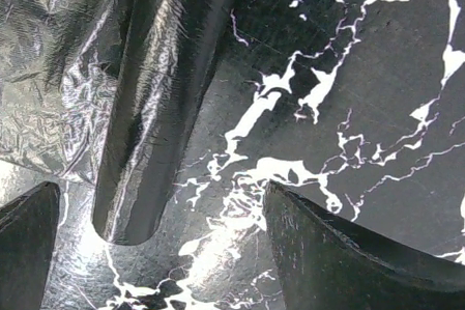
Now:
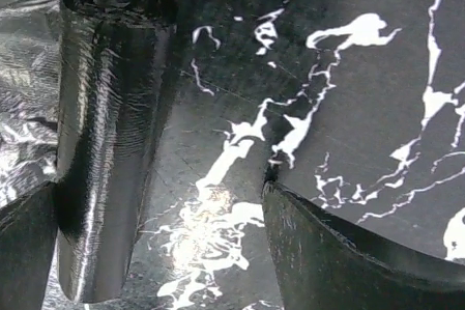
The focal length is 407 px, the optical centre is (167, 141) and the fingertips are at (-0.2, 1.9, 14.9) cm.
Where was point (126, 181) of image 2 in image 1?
[170, 128]
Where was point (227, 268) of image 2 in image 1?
[247, 227]
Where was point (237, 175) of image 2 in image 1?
[264, 128]
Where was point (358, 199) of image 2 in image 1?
[378, 160]
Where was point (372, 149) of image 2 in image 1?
[393, 107]
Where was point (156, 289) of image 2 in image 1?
[178, 248]
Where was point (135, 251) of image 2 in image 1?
[163, 204]
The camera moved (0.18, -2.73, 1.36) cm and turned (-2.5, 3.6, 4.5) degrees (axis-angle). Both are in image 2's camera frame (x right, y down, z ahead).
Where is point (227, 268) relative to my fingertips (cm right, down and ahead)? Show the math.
Same point in image 1: (247, 227)
Lens distortion: small
Corrected for the turn = (247, 227) rotated by (2.5, -3.6, -4.5) degrees = (226, 202)
Disparity in y = 202 - 268 = -66 px
Pixels from centre = 202 - 141 = 61 px
Depth = (focal length * move down - pixels from centre * move ahead) / disparity = (407 * (-2.73) - 61 * 1.36) / (-66) = (-1111.11 - 82.96) / (-66) = -1194.07 / (-66) = 18.1 cm
Right of the camera = (x - centre x) * depth / focal length = (227 - 167) * 18.1 / 407 = 2.7 cm
Down from the camera = (y - centre y) * depth / focal length = (268 - 141) * 18.1 / 407 = 5.6 cm
From the fingertips = (right, down, depth) - fingertips = (2.7, 5.6, 18.1) - (-0.2, 1.9, 14.9) = (2.9, 3.7, 3.2) cm
Between the fingers? no
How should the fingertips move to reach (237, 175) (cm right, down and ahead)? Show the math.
Same point in image 1: (264, 128)
Lens distortion: small
Corrected for the turn = (264, 128) rotated by (2.5, -3.6, -4.5) degrees = (236, 104)
Disparity in y = 104 - 175 = -71 px
Pixels from centre = 104 - 141 = -37 px
Depth = (focal length * move down - pixels from centre * move ahead) / disparity = (407 * (-2.73) - (-37) * 1.36) / (-71) = (-1111.11 - (-50.32)) / (-71) = -1060.79 / (-71) = 14.9 cm
Right of the camera = (x - centre x) * depth / focal length = (237 - 167) * 14.9 / 407 = 2.6 cm
Down from the camera = (y - centre y) * depth / focal length = (175 - 141) * 14.9 / 407 = 1.2 cm
From the fingertips = (right, down, depth) - fingertips = (2.6, 1.2, 14.9) - (-0.2, 1.9, 14.9) = (2.8, -0.7, 0.0) cm
Between the fingers? maybe
